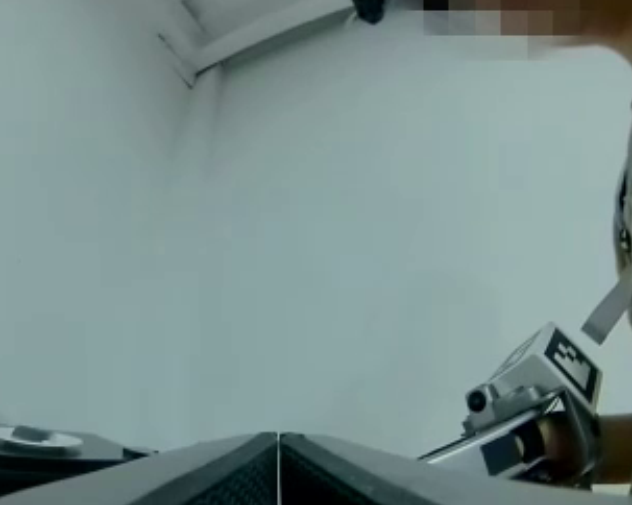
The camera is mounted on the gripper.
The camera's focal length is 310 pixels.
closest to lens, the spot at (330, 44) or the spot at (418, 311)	spot at (418, 311)
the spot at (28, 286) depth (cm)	58.1
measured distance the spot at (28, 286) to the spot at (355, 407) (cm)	85.7
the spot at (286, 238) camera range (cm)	93.8
